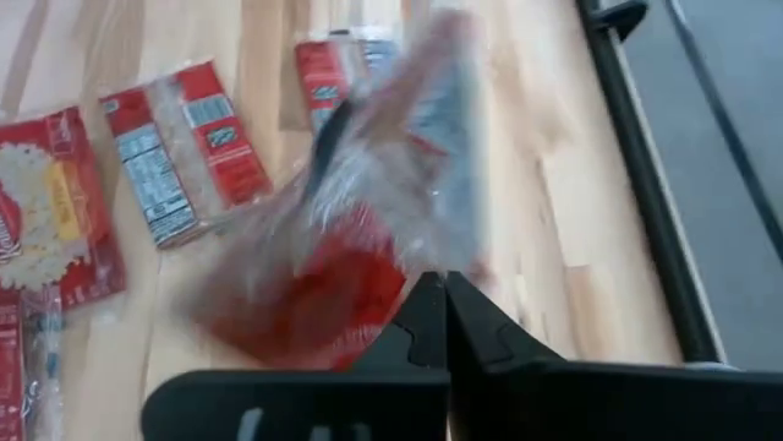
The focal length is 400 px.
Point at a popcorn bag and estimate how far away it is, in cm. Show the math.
Position in the image: (197, 175)
Edge pixels: (129, 176), (243, 129)
Apparent size = sqrt((243 - 129)^2 + (176 - 129)^2) = 123 px
Physical size ≈ 10.0 cm
Distance from the camera = focal length * physical size / apparent size = 400 * 10.0 / 123 = 32.5 cm
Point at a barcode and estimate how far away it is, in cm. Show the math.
Position in the image: (211, 109)
Edge pixels: (186, 117), (229, 103)
Apparent size = sqrt((229 - 186)^2 + (117 - 103)^2) = 45 px
Physical size ≈ 3.9 cm
Distance from the camera = focal length * physical size / apparent size = 400 * 3.9 / 45 = 34.7 cm
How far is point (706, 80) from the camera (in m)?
1.681
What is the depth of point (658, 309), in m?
0.340
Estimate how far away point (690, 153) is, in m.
1.487
